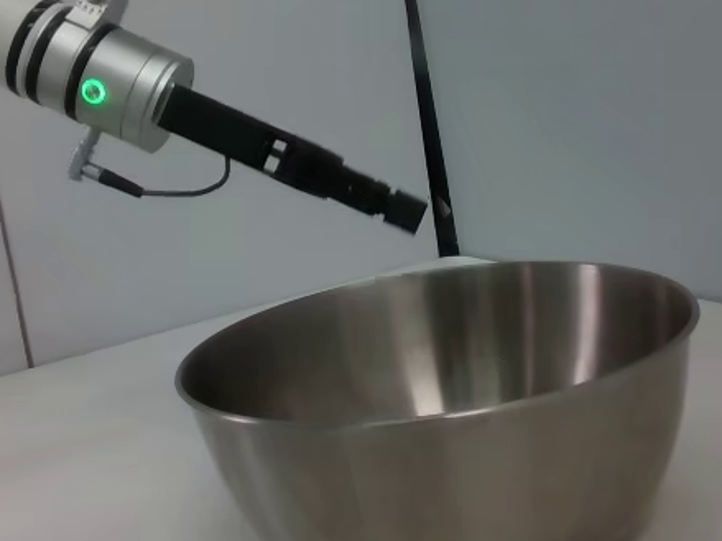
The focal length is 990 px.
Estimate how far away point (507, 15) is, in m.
0.852
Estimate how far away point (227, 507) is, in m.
0.496
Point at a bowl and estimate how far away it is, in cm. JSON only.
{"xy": [477, 416], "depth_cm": 32.3}
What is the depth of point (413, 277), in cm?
54.3
